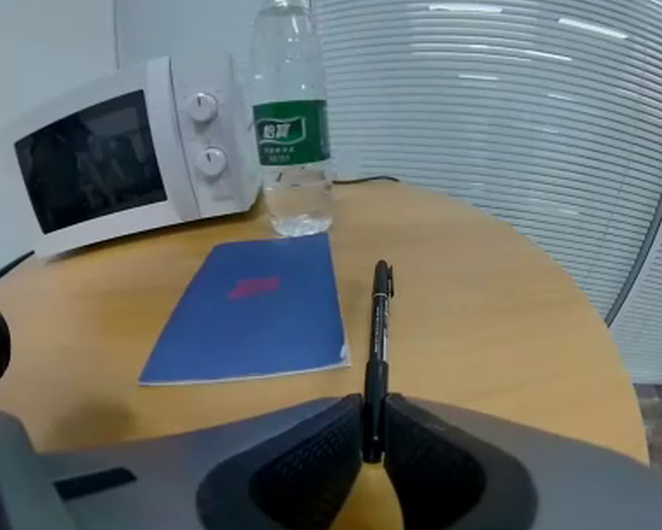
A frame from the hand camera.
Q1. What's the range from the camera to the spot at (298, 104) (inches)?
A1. 10.2 inches

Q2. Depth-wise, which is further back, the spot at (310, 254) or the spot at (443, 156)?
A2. The spot at (443, 156)

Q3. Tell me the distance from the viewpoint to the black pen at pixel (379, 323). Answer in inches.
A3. 5.9 inches

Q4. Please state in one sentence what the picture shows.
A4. The picture shows a gripper with a black pen between its jaws at a wooden table on which a blue booklet, a clear bottle, and a white microwave are placed.

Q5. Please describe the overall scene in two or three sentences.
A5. A light wooden table with a curved edge holds a white microwave, a clear plastic bottle with a green label, and a blue booklet with a red mark on its cover. In the foreground, a black pen is positioned between the two dark jaws of a gripper. White horizontal blinds cover the background on the right.

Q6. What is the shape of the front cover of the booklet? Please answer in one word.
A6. Rectangular

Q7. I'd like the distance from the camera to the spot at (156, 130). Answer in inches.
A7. 12.3 inches

